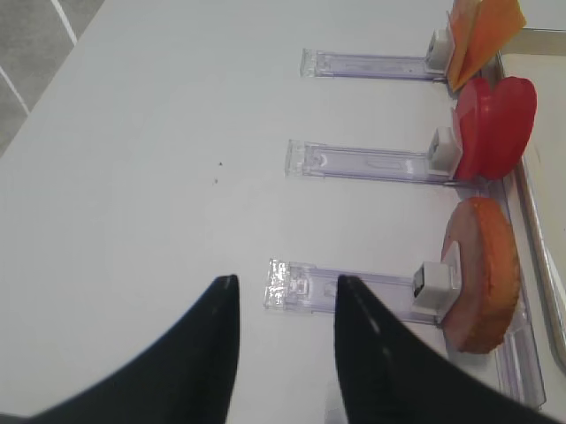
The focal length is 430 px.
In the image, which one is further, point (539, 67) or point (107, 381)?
point (539, 67)

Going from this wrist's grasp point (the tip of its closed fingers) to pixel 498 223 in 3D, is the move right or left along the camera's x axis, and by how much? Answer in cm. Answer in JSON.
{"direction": "right", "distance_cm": 12.0}

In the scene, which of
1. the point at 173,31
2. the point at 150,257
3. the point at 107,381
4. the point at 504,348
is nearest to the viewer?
the point at 107,381

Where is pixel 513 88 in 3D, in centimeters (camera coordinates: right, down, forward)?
(16.5, -7.5, 31.5)

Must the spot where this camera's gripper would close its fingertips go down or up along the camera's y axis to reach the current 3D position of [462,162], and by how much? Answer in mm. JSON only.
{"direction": "up", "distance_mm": 52}

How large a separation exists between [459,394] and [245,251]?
0.963ft

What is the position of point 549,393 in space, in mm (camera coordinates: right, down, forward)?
(173, 131, 284)

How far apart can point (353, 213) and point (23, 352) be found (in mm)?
270

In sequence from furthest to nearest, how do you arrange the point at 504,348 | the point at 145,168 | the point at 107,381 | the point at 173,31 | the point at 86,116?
1. the point at 173,31
2. the point at 86,116
3. the point at 145,168
4. the point at 504,348
5. the point at 107,381

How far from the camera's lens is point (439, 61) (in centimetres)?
44.9

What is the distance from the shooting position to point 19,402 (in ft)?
0.961

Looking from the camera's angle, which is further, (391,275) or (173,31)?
(173,31)

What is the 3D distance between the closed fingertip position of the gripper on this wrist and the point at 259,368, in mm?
202

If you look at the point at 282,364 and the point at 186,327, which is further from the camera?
the point at 282,364

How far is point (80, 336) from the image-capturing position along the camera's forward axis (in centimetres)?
31.8

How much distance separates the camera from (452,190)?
377 mm

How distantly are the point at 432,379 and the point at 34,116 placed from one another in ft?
1.614

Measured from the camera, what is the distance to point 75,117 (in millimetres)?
451

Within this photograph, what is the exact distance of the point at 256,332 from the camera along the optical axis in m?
0.314

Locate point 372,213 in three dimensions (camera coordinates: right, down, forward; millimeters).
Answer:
(75, 18, 368)

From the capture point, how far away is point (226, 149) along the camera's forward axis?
1.366 ft

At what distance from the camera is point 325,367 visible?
0.978 feet

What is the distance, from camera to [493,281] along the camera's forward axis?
23.0cm

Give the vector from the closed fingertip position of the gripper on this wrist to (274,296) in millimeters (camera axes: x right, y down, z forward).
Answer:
(-8, 51, 208)

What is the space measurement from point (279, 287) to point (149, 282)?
0.103 meters

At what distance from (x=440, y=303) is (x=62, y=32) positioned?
1.643ft

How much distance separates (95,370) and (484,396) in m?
0.303
